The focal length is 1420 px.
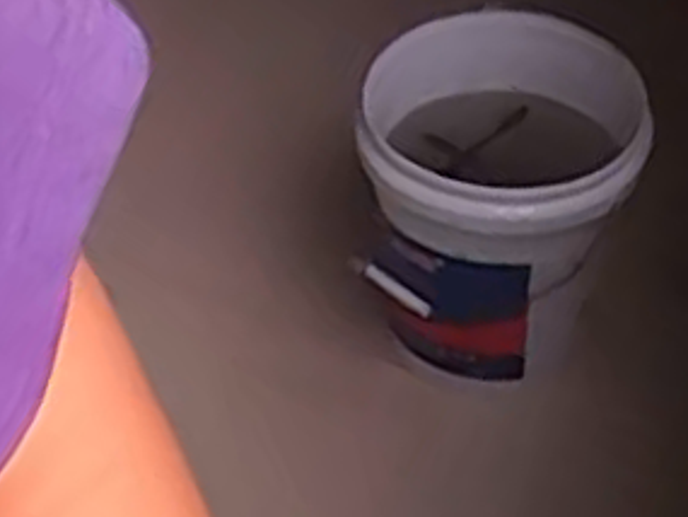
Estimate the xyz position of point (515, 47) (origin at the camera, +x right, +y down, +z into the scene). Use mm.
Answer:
(174, -215, 1440)

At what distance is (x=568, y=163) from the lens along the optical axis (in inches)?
56.09

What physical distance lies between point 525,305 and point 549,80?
0.241 metres

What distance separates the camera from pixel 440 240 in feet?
4.345

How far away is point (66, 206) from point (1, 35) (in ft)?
0.122

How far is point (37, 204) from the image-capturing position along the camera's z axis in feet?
0.930

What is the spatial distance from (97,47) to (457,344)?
3.758 feet

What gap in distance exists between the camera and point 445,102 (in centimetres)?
149.5

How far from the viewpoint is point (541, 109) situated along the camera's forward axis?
1.433 meters

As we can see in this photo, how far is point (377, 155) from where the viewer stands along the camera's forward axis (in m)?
1.287

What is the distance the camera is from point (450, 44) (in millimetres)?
1482

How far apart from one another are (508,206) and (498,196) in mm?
18

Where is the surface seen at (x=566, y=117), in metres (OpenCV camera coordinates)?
(0.221, -0.140, 1.410)

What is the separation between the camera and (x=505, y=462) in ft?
4.905

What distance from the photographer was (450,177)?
4.207ft

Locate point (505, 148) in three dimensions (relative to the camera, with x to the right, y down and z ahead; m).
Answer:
(0.166, -0.113, 1.454)
